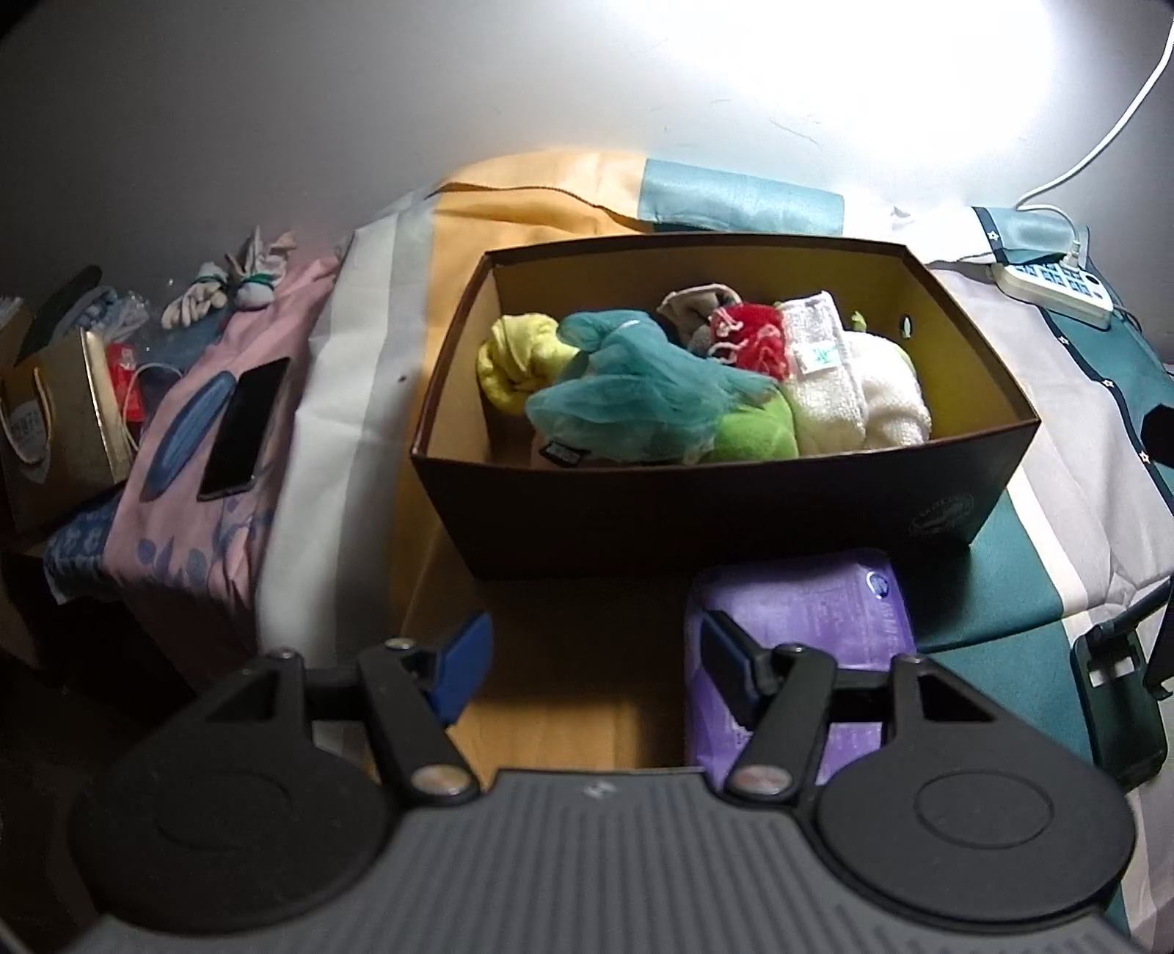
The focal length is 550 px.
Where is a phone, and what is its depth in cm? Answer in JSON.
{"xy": [230, 472], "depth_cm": 42.0}
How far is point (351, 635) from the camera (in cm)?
33.1
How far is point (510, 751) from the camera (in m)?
0.253
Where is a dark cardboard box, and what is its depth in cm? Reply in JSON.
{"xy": [511, 518], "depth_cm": 25.9}
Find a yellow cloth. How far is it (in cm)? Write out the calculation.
Pixel: (523, 356)
Opposite edges: (484, 392), (555, 320)
Apparent span = √((555 − 484)² + (392 − 320)²) = 101 px
Actual span ≈ 6.7 cm
Depth = focal length × actual span / apparent span = 550 × 6.7 / 101 = 36.5 cm
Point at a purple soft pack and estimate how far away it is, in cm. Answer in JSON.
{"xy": [837, 604], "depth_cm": 22.3}
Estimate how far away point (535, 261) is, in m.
0.370
